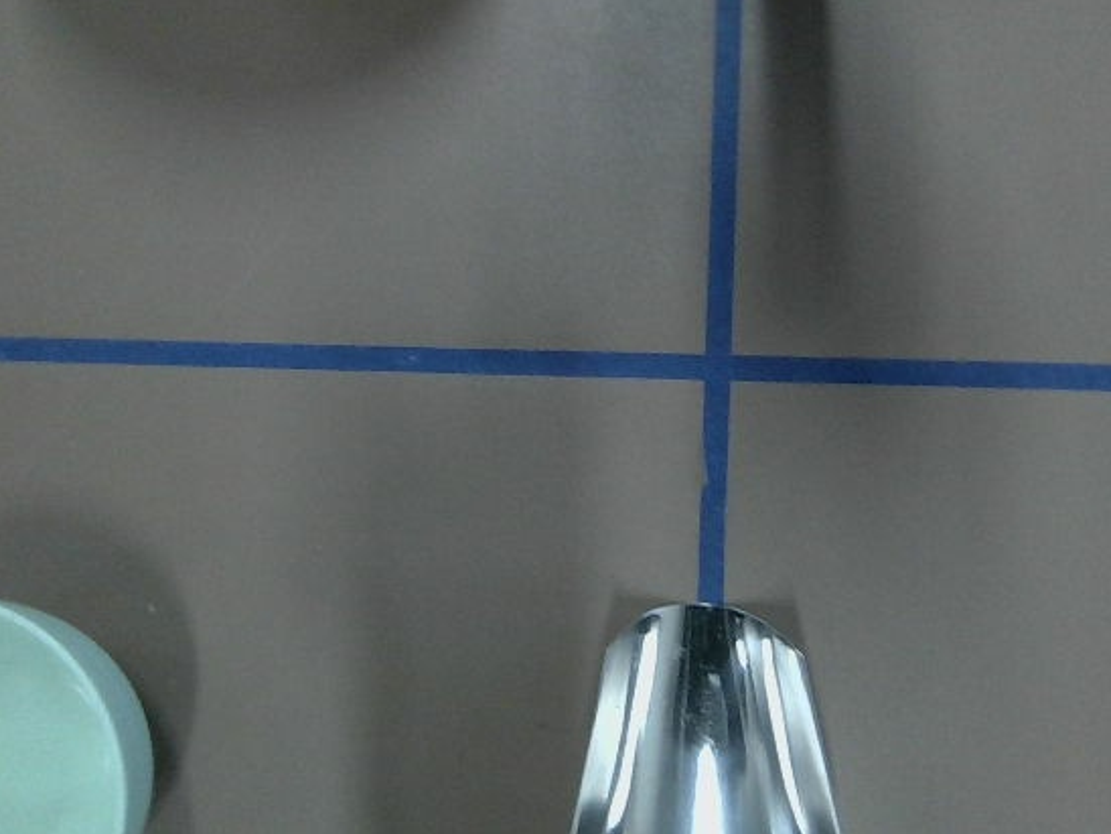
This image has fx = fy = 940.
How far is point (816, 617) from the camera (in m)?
0.356
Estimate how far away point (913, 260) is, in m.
0.360
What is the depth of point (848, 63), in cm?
36.5
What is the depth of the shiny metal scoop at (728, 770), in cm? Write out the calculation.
Actual size ≈ 8.7 cm
Endpoints: (584, 770), (828, 770)
Apparent size = 828 − 584 = 244 px
Depth = focal length × actual size ÷ apparent size = 940 × 8.7 ÷ 244 = 33.5 cm
